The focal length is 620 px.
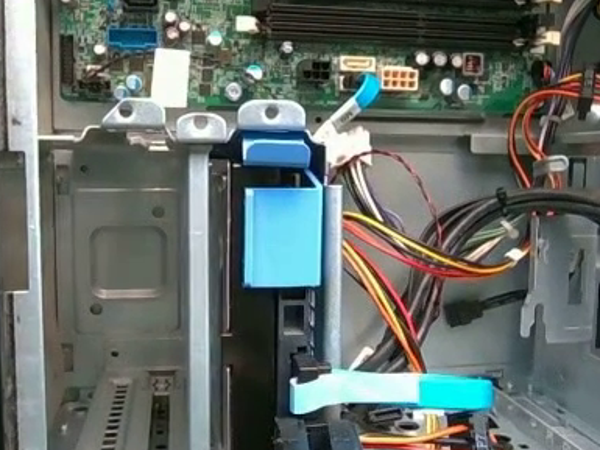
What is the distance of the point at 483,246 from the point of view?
1.040 feet

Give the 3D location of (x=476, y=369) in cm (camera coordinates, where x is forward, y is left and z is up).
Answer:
(35.0, -9.8, -8.1)

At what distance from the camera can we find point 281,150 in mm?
153

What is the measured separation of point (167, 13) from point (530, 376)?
0.275 m

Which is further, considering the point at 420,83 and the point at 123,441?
the point at 420,83

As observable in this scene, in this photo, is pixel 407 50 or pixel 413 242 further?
pixel 407 50

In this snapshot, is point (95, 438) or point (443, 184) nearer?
point (95, 438)

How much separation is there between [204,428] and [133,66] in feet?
0.587

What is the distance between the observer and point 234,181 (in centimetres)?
15.9

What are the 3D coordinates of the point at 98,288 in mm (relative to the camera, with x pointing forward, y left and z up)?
(303, 100, -32)

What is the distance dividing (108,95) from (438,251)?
0.541 ft

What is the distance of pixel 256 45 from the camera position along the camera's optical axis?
28.9cm

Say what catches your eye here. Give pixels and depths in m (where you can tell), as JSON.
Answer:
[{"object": "disk", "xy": [267, 366], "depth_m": 0.167}, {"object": "flat blue cable", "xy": [396, 394]}]

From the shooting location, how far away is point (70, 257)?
29.8 centimetres

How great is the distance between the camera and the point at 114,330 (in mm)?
306

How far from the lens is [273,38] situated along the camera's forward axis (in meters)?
0.287

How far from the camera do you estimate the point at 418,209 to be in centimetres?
33.0

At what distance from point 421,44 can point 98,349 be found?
220 mm
